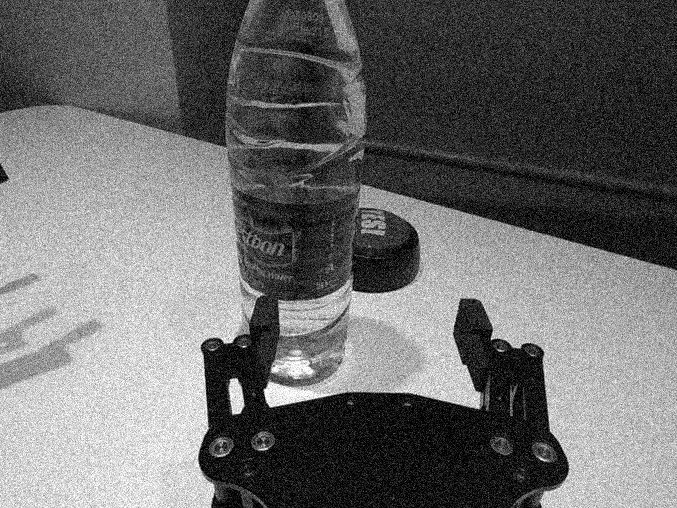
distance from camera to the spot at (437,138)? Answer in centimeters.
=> around 89.3 cm
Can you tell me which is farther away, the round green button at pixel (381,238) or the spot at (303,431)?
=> the round green button at pixel (381,238)
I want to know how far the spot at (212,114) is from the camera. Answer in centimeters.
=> around 72.8 cm
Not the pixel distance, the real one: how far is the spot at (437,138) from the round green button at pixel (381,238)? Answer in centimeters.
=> around 63.5 cm
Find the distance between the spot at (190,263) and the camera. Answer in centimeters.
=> around 35.8 cm
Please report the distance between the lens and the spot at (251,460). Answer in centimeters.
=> around 9.7 cm
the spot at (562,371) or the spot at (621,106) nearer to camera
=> the spot at (562,371)
